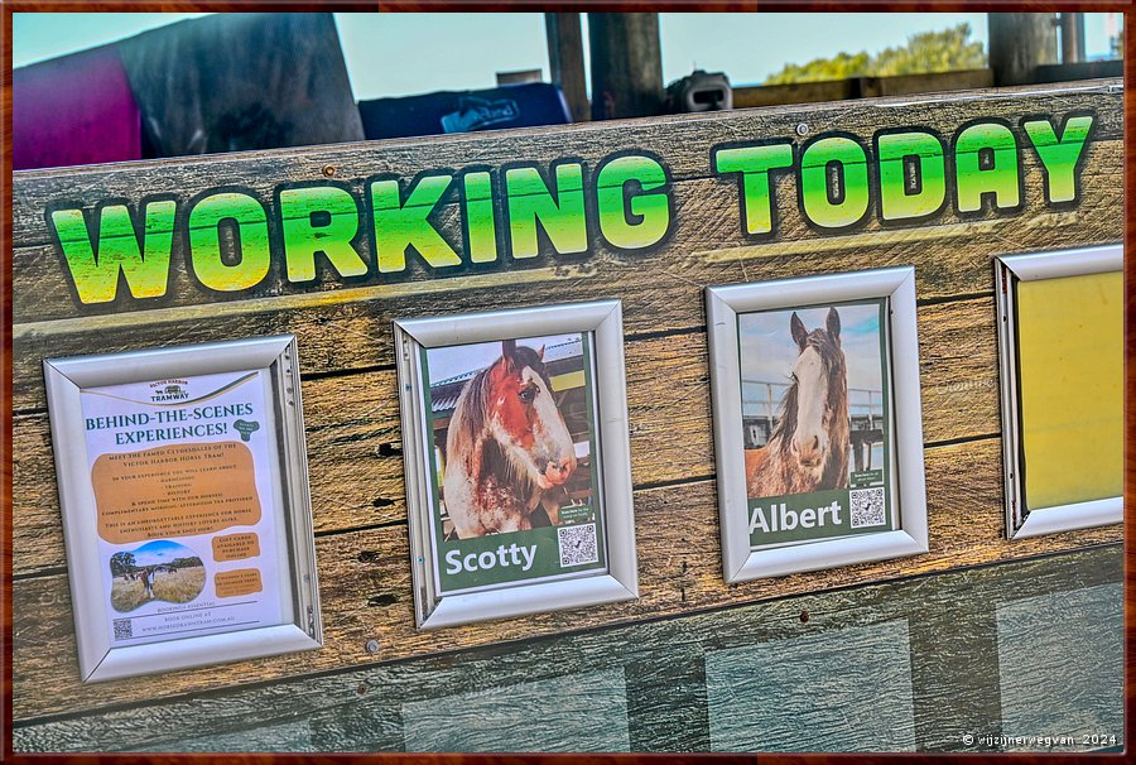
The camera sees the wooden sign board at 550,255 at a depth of 1.68 m.
